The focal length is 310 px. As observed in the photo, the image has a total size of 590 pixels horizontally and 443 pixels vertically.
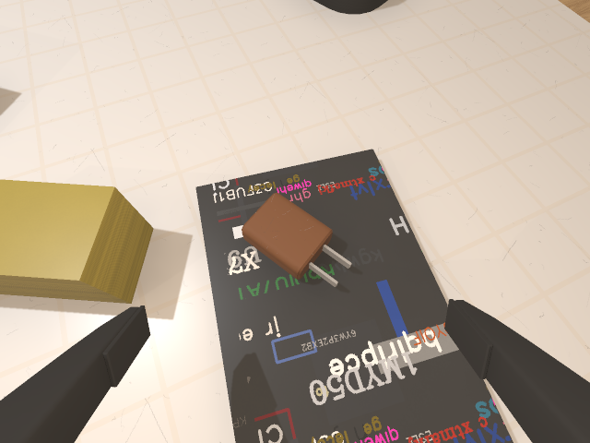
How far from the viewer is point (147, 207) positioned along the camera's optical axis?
8.04 inches

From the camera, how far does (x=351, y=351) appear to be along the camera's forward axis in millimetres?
156

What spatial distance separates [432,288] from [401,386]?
0.053 m

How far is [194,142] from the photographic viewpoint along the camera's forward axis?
22.8 centimetres

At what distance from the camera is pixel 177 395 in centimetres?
15.7

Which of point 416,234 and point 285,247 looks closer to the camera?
point 285,247

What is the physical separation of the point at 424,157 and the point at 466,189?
36mm

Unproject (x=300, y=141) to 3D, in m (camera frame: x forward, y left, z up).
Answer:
(0.230, -0.004, 0.059)

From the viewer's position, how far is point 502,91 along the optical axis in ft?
0.836

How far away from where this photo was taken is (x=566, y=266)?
190mm

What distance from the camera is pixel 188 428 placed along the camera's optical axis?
5.95 inches

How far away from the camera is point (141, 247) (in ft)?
0.603

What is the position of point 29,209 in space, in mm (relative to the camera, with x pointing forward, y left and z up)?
(148, 125, 6)

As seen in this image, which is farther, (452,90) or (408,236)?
(452,90)

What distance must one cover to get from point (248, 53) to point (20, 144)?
18.7 cm

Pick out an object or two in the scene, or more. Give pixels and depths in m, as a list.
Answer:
- block (70,242): 0.141 m
- charger (290,237): 0.164 m
- book (342,335): 0.159 m

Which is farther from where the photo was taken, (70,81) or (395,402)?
(70,81)

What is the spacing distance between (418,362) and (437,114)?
183 millimetres
